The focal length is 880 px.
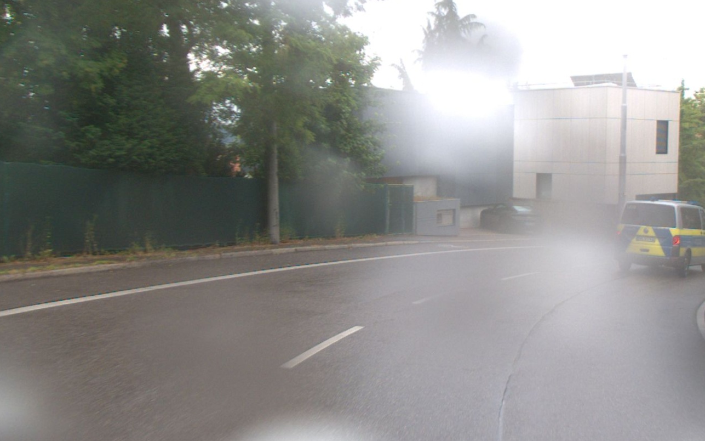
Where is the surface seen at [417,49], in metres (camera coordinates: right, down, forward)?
(4.78, -11.96, 64.80)

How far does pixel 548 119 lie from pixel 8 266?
37400 millimetres

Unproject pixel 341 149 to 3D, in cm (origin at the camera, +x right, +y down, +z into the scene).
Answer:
(-34, -211, 2768)

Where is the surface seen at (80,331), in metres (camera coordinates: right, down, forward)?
(-3.00, 1.16, 9.92)

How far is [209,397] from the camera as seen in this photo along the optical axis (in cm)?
702

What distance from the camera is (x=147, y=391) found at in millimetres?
6994

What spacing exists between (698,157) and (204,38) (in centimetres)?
4046

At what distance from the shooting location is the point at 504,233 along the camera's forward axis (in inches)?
1448

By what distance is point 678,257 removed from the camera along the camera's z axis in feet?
74.9

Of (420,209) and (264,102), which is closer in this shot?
(264,102)

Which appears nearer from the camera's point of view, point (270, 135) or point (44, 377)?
point (44, 377)

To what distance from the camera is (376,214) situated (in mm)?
30811

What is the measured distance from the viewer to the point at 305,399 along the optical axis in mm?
7049

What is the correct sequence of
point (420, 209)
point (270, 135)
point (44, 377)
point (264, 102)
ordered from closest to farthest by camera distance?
point (44, 377), point (264, 102), point (270, 135), point (420, 209)

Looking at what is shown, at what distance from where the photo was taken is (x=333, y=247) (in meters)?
25.5

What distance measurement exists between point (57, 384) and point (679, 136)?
2013 inches

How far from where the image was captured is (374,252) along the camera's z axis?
24.9 metres

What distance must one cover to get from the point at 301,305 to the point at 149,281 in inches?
146

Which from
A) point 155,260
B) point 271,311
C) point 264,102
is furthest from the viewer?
point 264,102

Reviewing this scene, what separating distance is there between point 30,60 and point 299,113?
23.7 ft

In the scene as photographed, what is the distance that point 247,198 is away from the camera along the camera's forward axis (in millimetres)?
24541

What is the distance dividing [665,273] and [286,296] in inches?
531

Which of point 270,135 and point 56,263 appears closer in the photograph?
point 56,263
